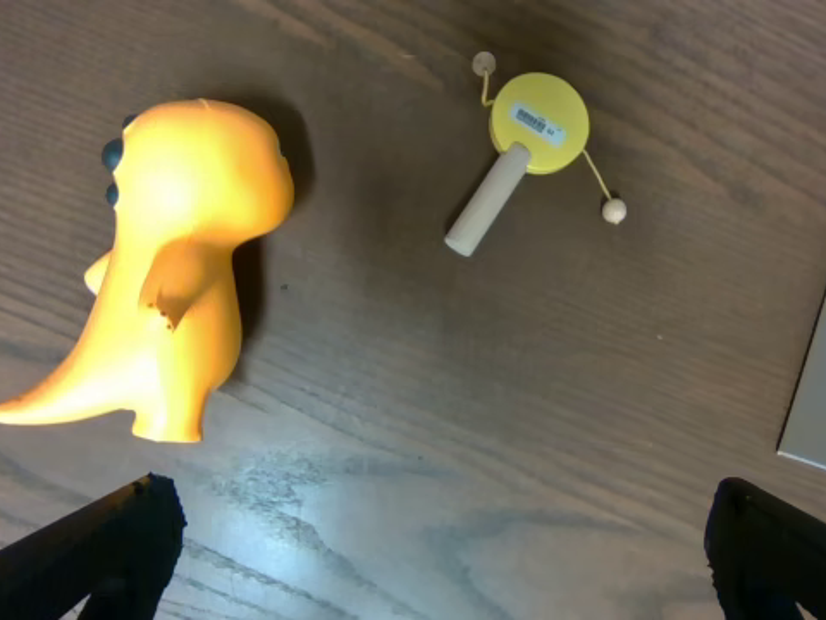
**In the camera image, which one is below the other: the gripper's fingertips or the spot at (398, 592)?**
the spot at (398, 592)

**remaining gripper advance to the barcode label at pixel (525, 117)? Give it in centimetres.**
approximately 21.7 centimetres

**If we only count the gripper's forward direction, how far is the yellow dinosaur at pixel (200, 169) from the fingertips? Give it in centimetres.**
approximately 14.3 centimetres

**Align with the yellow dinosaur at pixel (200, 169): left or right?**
left

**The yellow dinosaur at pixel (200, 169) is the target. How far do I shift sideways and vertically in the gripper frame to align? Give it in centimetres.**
left 8.9 centimetres / up 2.7 centimetres

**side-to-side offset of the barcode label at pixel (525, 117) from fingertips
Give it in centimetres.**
right 4.4 centimetres

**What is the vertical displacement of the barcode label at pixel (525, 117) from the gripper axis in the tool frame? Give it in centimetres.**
up 3.7 centimetres

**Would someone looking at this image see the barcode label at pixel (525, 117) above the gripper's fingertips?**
yes

